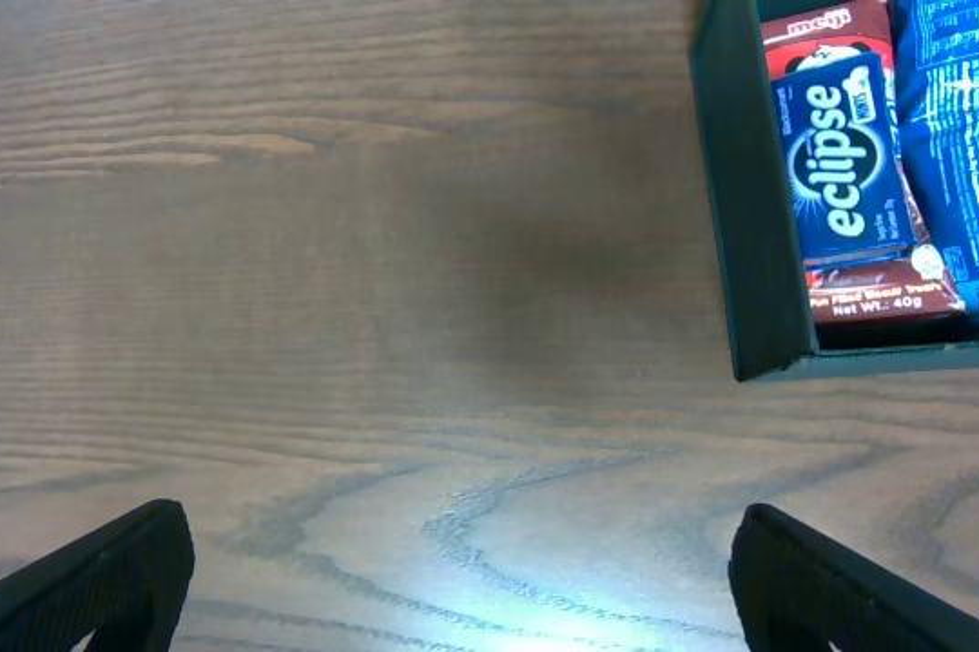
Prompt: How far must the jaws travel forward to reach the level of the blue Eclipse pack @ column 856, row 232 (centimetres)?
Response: 13.3 cm

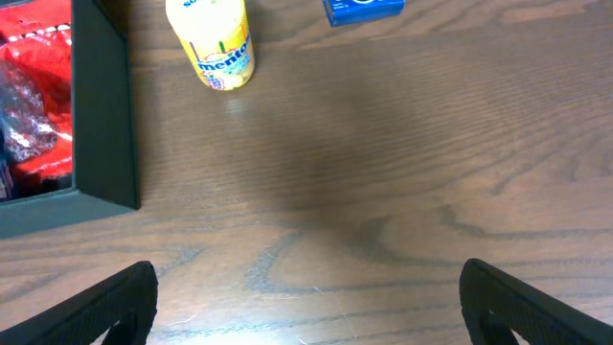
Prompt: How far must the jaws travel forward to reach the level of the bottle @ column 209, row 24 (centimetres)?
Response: 16.9 cm

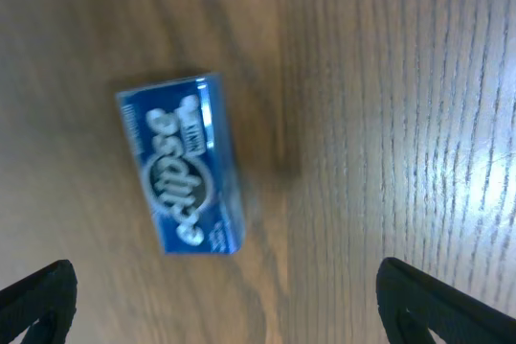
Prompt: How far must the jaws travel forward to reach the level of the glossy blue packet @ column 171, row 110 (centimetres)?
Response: 4.5 cm

